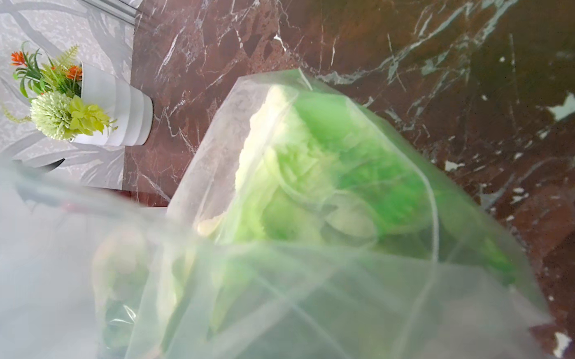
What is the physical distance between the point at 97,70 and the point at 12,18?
311 mm

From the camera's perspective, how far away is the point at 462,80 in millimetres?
170

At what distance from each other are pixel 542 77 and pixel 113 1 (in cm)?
84.0

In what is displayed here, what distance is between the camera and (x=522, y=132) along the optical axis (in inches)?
5.82

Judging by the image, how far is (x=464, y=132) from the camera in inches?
6.50

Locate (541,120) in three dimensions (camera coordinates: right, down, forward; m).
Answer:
(0.121, -0.025, 0.144)

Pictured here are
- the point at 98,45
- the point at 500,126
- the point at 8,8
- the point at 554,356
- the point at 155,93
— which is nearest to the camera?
the point at 554,356

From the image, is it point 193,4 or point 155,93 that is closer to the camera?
point 193,4

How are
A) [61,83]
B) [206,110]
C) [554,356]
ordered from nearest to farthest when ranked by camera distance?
[554,356] < [206,110] < [61,83]

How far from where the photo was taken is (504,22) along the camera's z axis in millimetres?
161

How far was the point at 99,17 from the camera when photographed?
67.9cm

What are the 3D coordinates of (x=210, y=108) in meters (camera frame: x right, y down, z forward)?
(-0.103, -0.086, 0.369)

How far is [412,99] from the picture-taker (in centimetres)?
18.8

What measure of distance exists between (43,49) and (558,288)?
865mm

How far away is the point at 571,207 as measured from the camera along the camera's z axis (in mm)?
132

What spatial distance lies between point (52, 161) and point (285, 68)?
2.018ft

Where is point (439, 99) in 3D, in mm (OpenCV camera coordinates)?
(90, -44, 177)

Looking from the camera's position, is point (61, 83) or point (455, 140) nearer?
point (455, 140)

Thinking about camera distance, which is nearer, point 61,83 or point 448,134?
point 448,134

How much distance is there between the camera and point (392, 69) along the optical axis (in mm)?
200

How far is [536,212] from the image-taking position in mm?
139

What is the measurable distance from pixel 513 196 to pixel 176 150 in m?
0.404

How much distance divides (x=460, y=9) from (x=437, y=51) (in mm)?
22
